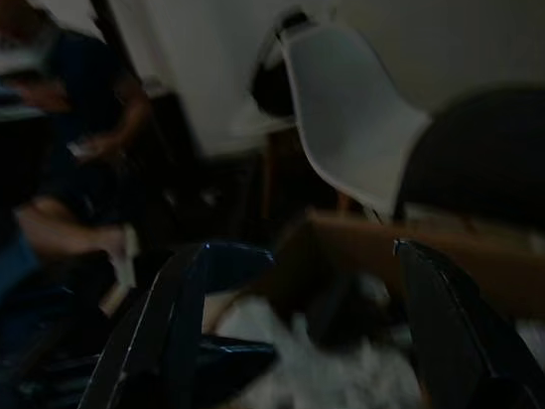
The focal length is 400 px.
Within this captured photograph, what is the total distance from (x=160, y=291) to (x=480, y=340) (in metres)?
0.06

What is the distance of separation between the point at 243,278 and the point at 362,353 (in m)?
0.29

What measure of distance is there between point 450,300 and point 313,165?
90.1 cm

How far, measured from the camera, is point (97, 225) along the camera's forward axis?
113.9 centimetres

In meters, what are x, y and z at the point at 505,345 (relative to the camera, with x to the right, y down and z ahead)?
(0.040, 0.024, 0.070)

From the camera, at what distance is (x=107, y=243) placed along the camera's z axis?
35.11 inches

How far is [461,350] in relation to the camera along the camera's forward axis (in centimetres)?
7.4

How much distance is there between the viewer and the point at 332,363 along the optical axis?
403mm

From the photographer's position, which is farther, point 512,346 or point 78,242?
point 78,242

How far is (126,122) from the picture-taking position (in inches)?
46.67

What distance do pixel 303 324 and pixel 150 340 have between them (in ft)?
1.24

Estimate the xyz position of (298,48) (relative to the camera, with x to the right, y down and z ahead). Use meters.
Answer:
(0.063, -0.382, 0.979)

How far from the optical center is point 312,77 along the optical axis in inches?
39.05

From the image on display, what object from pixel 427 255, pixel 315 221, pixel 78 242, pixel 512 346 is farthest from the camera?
pixel 78 242

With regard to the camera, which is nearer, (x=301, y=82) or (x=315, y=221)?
(x=315, y=221)

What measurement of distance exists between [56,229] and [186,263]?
3.085ft

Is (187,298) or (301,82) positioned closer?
(187,298)

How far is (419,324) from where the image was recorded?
0.10 metres

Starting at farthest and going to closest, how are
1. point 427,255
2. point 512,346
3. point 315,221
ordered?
point 315,221 > point 427,255 > point 512,346

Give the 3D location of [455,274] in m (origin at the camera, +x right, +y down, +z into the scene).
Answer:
(0.039, 0.015, 0.087)

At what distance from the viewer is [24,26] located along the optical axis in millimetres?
1045

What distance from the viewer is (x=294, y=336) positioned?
1.377 ft
